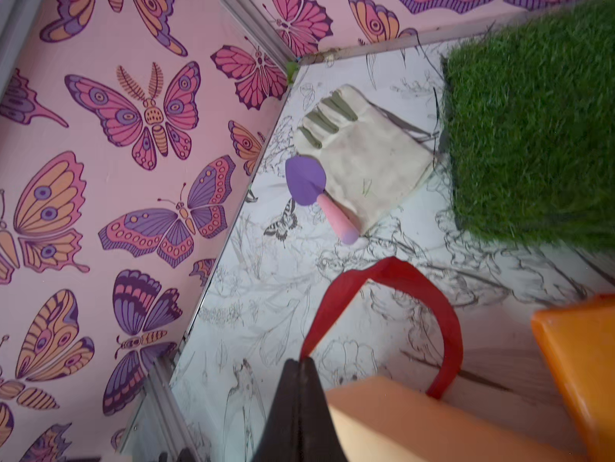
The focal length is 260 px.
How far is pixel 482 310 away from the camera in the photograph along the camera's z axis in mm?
261

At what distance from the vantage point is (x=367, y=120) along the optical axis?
401 millimetres

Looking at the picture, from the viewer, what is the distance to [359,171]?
383mm

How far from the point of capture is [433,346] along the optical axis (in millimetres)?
278

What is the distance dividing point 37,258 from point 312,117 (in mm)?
518

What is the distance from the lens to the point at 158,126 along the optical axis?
18.88 inches

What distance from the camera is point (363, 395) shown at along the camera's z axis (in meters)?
0.227

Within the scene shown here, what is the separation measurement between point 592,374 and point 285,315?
32.5 cm

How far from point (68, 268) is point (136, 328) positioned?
18.3 centimetres

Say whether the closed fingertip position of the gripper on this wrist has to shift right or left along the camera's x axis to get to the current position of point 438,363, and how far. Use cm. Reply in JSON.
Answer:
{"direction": "right", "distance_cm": 13.6}

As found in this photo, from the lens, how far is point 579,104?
228mm

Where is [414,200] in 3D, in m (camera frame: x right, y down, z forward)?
(0.133, -0.036, 0.330)

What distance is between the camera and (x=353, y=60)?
460mm

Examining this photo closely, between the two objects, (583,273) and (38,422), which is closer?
(583,273)

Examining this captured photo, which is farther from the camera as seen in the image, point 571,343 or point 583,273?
point 583,273

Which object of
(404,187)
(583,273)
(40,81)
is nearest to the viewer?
(583,273)

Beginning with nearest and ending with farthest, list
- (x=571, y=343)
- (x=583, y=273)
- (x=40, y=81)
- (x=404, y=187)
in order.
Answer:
(x=571, y=343) < (x=583, y=273) < (x=404, y=187) < (x=40, y=81)

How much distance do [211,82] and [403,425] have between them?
594 millimetres

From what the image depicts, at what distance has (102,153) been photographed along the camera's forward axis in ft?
1.420

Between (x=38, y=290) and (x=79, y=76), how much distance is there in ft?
1.111

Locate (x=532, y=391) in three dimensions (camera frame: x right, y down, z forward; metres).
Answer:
(0.188, 0.125, 0.227)

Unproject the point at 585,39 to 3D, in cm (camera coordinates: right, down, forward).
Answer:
(24.2, -15.5, 23.3)

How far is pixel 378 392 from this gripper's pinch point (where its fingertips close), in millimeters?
181

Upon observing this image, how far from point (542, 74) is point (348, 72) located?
0.948 feet

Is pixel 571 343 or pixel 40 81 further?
pixel 40 81

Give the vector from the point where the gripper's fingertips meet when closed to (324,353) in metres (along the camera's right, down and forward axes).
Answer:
(0.025, 0.103, 0.255)

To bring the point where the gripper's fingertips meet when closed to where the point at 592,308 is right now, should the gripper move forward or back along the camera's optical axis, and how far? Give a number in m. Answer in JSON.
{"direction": "forward", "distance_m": 0.072}
